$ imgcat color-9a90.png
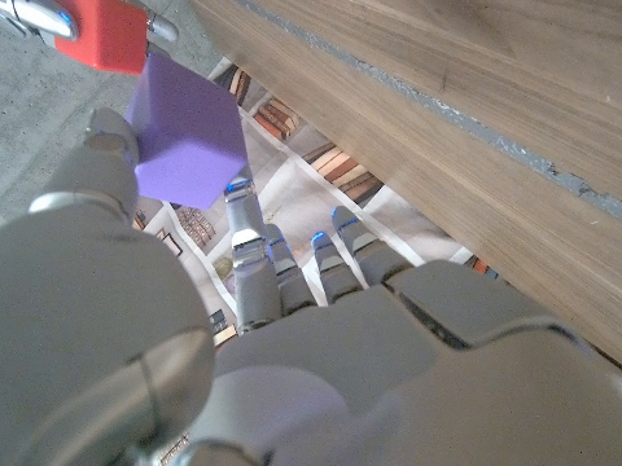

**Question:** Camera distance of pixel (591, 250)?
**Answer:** 28 cm

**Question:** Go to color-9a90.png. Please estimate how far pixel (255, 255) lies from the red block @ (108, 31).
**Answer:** 18 cm

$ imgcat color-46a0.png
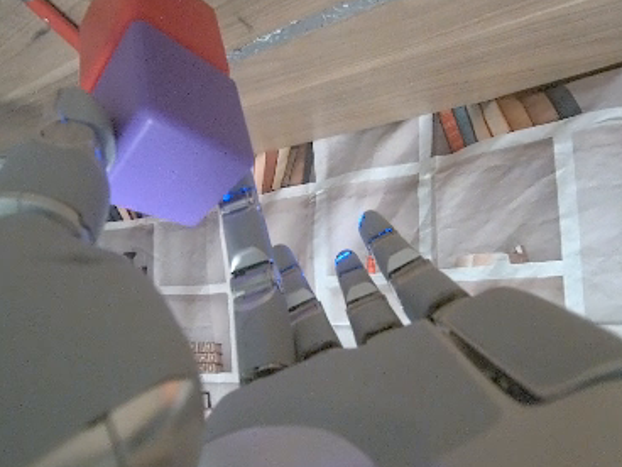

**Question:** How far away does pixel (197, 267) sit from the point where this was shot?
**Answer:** 76 cm

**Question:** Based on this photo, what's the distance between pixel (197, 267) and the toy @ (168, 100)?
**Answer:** 68 cm

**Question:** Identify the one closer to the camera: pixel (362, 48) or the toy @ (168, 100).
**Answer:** The toy @ (168, 100)

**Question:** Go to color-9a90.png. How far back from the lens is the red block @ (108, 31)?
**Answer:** 18 cm

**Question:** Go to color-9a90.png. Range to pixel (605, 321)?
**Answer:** 34 cm

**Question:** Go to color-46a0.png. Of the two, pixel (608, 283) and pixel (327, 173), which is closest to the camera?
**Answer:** Pixel (608, 283)

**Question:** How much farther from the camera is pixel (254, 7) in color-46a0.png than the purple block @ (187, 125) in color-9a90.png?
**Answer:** 20 cm

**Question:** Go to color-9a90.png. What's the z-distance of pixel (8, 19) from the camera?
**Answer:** 18 cm

